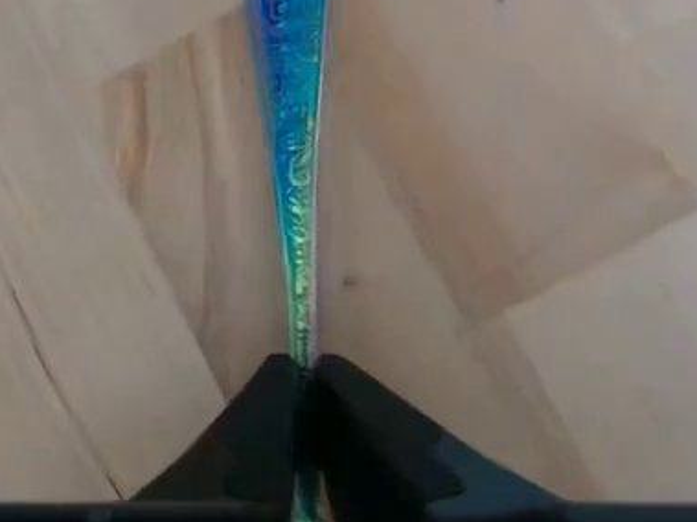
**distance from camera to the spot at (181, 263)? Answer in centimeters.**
9.4 cm

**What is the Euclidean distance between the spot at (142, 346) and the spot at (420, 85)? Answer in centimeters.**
6.0 cm

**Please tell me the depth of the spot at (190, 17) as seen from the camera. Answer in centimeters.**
9.9 cm

